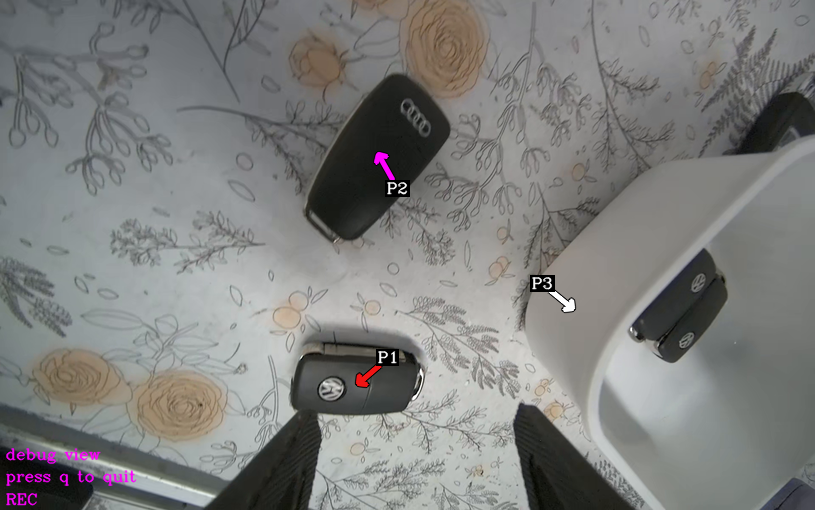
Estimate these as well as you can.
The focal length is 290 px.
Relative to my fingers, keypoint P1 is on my left.
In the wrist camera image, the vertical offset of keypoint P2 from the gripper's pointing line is 7 cm up.
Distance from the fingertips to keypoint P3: 9 cm.
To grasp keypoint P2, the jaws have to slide left.
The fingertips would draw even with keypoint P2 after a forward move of 6 cm.
